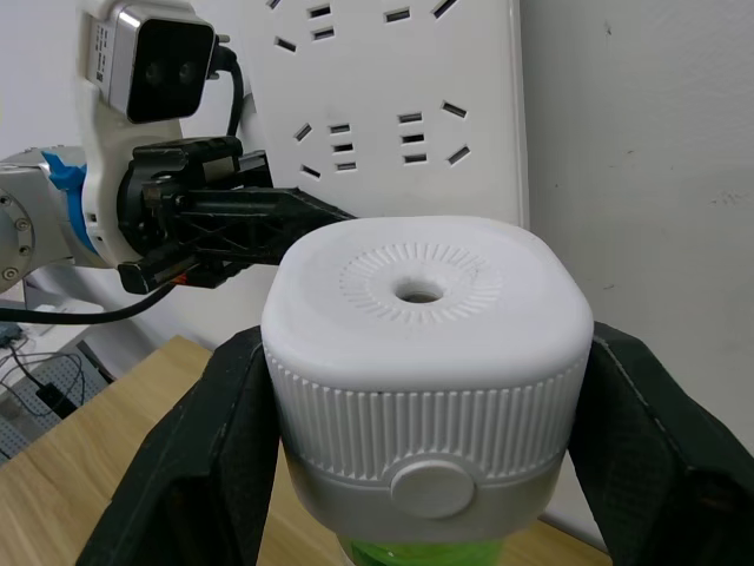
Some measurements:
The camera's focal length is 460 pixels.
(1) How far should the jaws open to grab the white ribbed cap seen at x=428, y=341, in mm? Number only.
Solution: 49
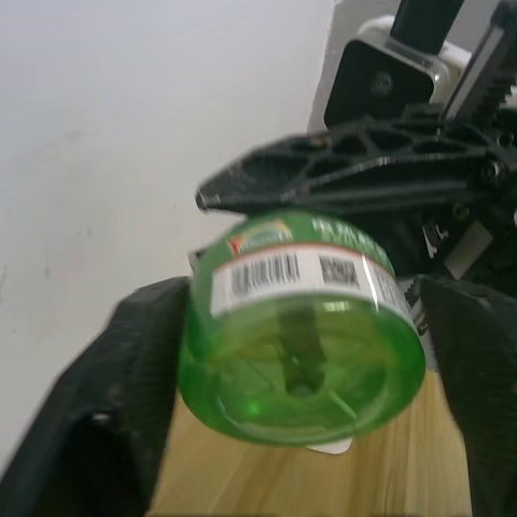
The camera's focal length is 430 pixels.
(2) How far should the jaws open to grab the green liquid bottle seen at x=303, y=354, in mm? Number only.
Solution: 48
